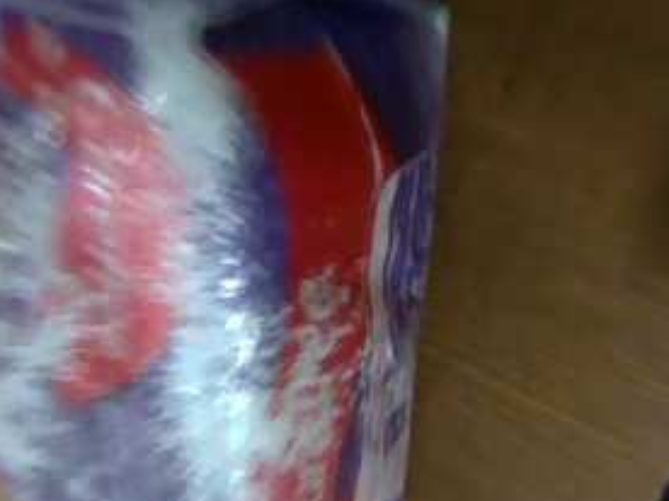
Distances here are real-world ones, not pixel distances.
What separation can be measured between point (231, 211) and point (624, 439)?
8.5 cm

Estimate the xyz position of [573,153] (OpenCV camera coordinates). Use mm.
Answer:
(39, -16, 132)

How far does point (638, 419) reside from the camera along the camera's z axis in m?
0.14

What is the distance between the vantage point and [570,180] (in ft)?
0.44

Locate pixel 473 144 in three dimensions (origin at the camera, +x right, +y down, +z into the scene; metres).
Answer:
(0.024, -0.019, 0.142)

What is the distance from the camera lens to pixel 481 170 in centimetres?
14.3

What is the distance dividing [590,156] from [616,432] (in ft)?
0.17

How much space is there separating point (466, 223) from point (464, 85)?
0.084 feet

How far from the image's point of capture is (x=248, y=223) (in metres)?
0.11

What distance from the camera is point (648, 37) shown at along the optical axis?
0.12 metres

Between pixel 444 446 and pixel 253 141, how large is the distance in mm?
95

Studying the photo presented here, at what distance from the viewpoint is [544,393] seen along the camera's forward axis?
15.2cm

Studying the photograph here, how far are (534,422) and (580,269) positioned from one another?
0.03m

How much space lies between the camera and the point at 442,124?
0.466 ft

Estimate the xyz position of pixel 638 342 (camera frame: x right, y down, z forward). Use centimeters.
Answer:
(5.0, 1.5, 13.7)

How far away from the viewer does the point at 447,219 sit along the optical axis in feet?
0.49

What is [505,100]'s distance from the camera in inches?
5.35
